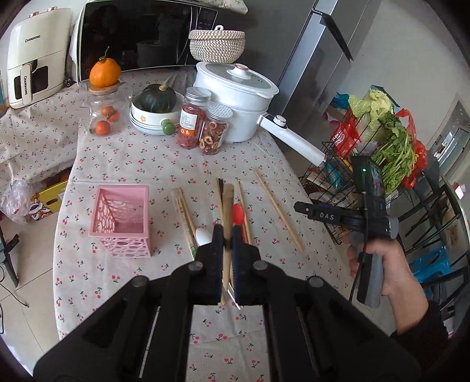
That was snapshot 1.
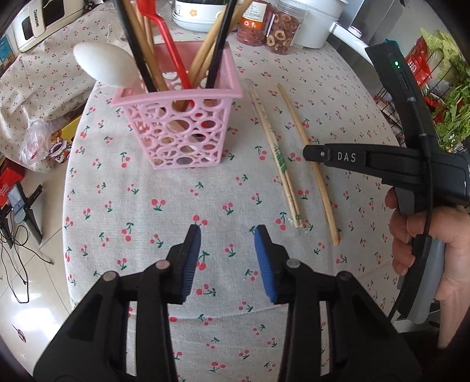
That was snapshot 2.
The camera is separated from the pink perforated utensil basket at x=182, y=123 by five inches.
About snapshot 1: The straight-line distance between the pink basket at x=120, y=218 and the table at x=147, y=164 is six inches.
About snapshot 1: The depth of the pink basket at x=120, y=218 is ten inches.
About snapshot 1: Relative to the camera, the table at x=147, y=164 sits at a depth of fourteen inches.
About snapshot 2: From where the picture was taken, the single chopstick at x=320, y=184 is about seven inches away.
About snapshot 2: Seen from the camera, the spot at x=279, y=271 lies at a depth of three inches.
